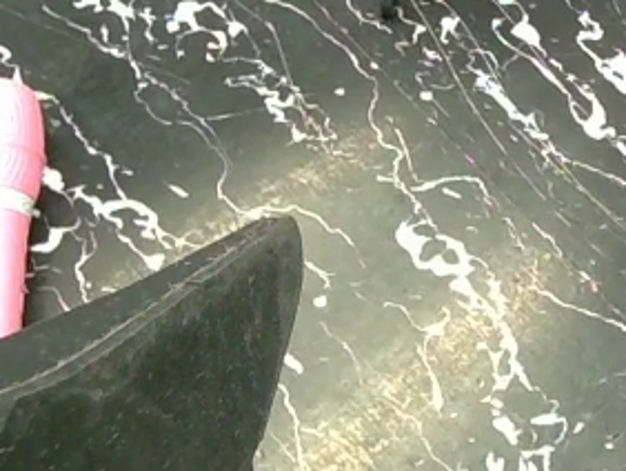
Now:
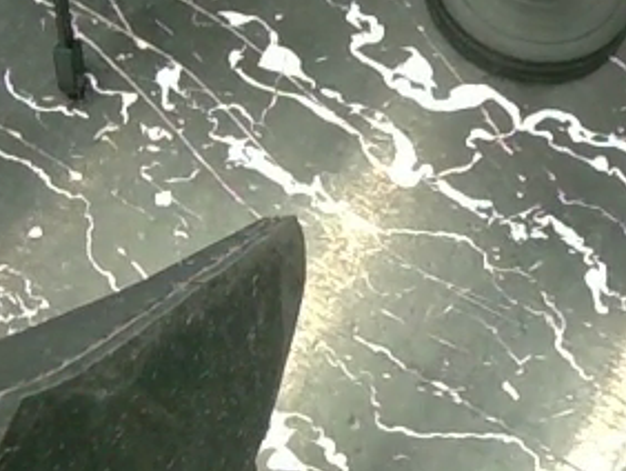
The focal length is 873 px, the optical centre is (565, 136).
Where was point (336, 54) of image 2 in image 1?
[565, 40]
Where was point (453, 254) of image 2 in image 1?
[617, 192]
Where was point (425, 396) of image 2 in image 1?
[571, 279]
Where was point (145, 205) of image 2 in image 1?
[413, 96]
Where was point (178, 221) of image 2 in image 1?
[432, 112]
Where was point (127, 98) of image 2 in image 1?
[419, 28]
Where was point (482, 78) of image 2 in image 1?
out of view
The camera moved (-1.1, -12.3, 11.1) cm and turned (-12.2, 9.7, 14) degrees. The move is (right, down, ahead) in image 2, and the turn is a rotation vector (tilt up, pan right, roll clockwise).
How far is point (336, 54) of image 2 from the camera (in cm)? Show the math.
Same point in image 1: (565, 40)
Lens distortion: small
Corrected for the turn = (565, 40) rotated by (12.2, -9.7, -14) degrees = (364, -136)
Disparity in y = -136 - 54 = -190 px
Pixels from centre = -136 - 136 = -272 px
Depth = (focal length * move down - pixels from centre * move ahead) / disparity = (873 * (-12.3) - (-272) * 11.1) / (-190) = (-10737.9 - (-3019.2)) / (-190) = -7718.7 / (-190) = 40.6 cm
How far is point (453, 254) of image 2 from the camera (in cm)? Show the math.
Same point in image 1: (617, 192)
Lens distortion: small
Corrected for the turn = (617, 192) rotated by (12.2, -9.7, -14) degrees = (459, 10)
Disparity in y = 10 - 254 = -244 px
Pixels from centre = 10 - 136 = -126 px
Depth = (focal length * move down - pixels from centre * move ahead) / disparity = (873 * (-12.3) - (-126) * 11.1) / (-244) = (-10737.9 - (-1398.6)) / (-244) = -9339.3 / (-244) = 38.3 cm
